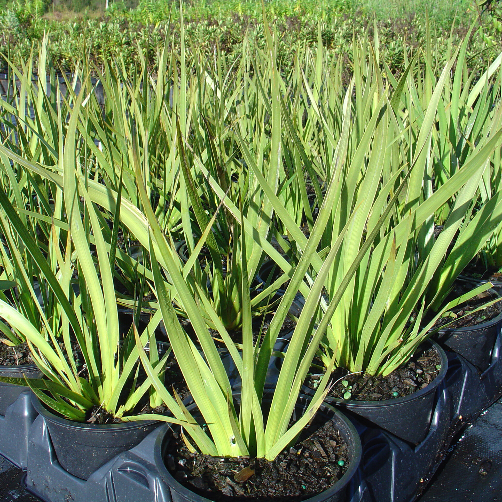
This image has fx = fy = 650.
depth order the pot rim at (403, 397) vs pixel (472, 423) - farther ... Pixel (472, 423).
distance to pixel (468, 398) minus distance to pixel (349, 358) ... 0.103 metres.
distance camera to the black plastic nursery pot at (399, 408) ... 0.622 metres.
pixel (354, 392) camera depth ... 0.641 metres.
